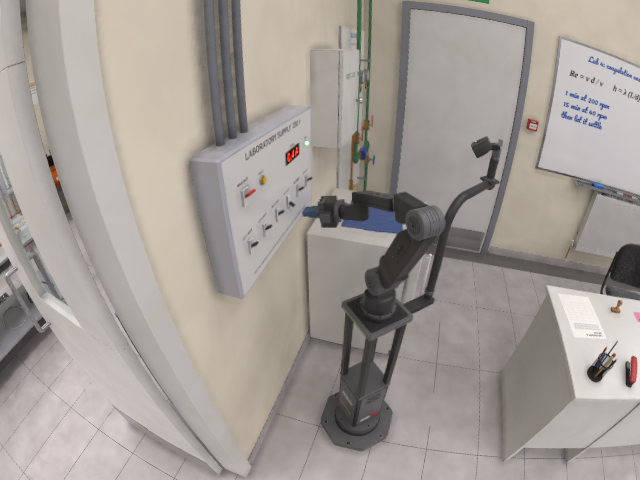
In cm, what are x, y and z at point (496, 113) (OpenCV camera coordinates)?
(138.3, -99.1, 218.0)

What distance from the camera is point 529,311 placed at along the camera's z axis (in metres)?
2.228

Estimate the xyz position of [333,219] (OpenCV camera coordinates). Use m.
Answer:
(0.044, -0.067, 1.070)

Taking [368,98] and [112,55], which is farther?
[368,98]

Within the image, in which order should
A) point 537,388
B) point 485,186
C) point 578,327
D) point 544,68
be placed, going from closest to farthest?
point 485,186 → point 578,327 → point 537,388 → point 544,68

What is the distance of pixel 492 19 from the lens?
1.787 meters

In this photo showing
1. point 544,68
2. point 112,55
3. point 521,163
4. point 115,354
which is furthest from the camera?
point 521,163

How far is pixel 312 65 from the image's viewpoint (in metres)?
1.301

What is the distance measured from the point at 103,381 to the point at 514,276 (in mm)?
3073

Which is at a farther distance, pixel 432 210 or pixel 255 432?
pixel 255 432

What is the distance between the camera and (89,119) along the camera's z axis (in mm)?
410

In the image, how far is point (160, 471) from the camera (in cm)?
128.7

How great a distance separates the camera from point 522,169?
237.0 centimetres

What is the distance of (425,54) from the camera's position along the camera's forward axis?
6.960ft

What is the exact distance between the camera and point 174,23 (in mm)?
533

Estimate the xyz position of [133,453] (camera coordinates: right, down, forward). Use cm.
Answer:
(-103.8, 118.8, 134.5)

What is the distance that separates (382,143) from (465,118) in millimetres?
738

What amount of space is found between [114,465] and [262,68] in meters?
2.056

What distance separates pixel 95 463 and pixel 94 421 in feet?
0.955

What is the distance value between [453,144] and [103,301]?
257.2 centimetres

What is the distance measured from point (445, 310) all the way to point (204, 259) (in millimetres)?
1981

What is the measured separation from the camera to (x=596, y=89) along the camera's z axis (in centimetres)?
175.2

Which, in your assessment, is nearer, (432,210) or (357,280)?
(432,210)
